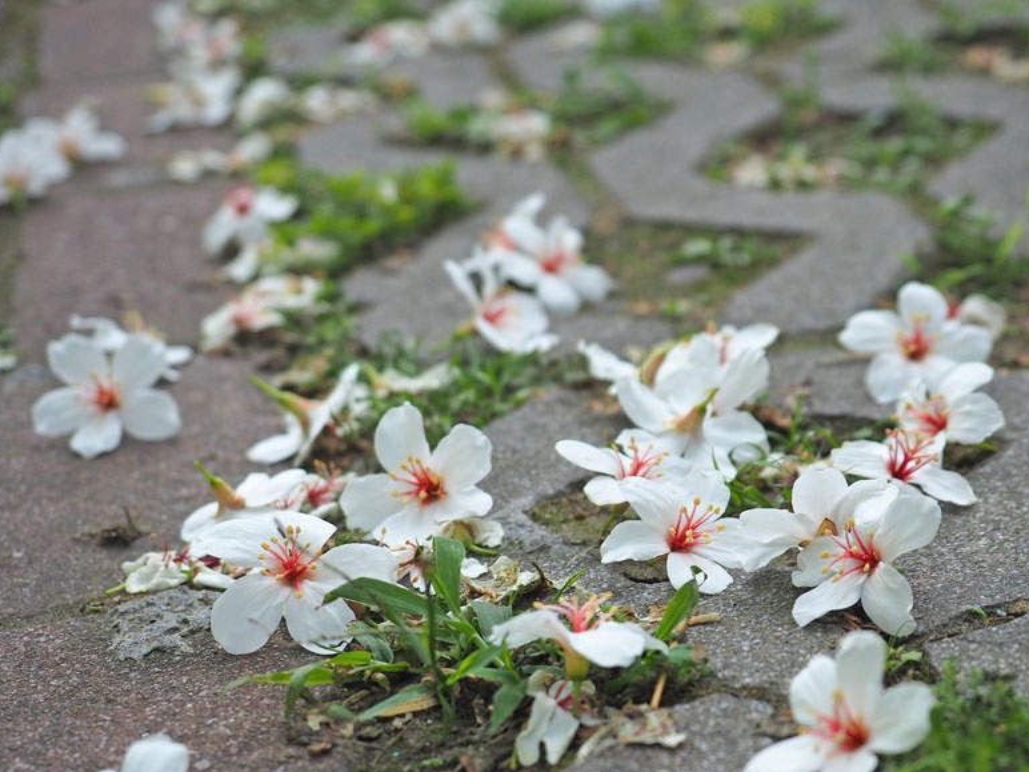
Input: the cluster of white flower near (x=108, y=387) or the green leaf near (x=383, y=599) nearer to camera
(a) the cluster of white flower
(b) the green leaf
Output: (b)
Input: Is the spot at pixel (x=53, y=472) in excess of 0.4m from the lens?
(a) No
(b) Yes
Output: (b)
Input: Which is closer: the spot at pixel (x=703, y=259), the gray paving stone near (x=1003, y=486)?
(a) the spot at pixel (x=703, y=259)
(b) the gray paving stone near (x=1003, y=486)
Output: (b)
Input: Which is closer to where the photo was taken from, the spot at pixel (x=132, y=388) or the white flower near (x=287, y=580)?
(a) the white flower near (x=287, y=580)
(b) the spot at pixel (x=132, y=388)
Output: (a)
